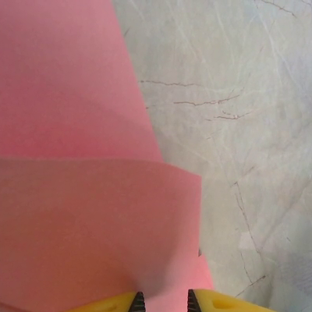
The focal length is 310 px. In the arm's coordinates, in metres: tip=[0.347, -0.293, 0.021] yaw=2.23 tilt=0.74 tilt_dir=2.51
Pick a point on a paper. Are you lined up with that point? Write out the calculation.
Paper: pixel (55, 155)
Going straight down, the gripper lands at: (152, 296)
Offset right in the picture ≈ -0.026 m
Offset up in the picture ≈ 0.048 m
Picture right, in the arm's axes = (cos(yaw), sin(yaw)) = (cos(2.23), sin(2.23)) = (-0.612, 0.790)
Picture up, in the arm's axes = (-sin(yaw), cos(yaw)) = (-0.790, -0.612)
Move = offset right × picture right + offset up × picture up = -0.026 × (-0.612, 0.790) + 0.048 × (-0.790, -0.612) = (-0.022, -0.050) m
Goal = tip + move = (0.347, -0.293) + (-0.022, -0.050) = (0.325, -0.343) m
Length of the move = √((-0.022)² + (-0.050)²) = 0.055 m
Lined up (within 0.02 m)? 0.055 ≥ 0.02, so no
